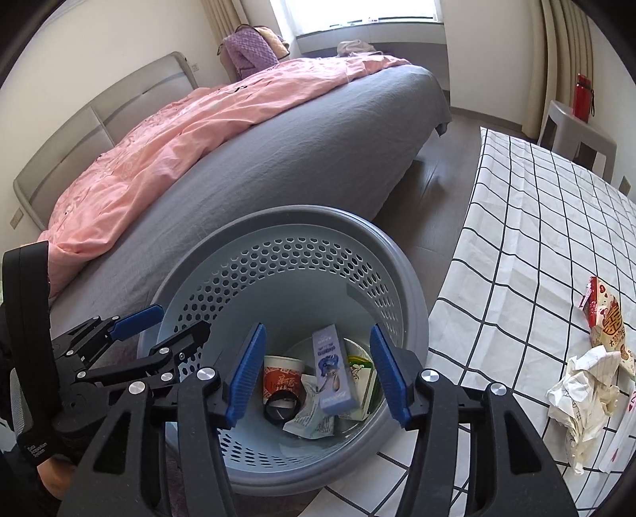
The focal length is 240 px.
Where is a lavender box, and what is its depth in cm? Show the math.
Location: (332, 370)
Endpoints: (315, 375), (349, 366)
Size in the image = √((349 − 315)² + (375 − 366)²) = 35 px
True size ≈ 5.0 cm
Distance from the camera = focal length × true size ÷ size in the image = 240 × 5.0 ÷ 35 = 34.3 cm
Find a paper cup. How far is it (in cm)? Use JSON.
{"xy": [282, 376], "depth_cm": 34.4}
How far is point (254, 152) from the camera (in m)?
0.348
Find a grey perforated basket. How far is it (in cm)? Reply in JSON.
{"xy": [402, 275], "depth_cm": 16.8}
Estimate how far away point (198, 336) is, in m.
0.159
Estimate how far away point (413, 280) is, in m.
0.164
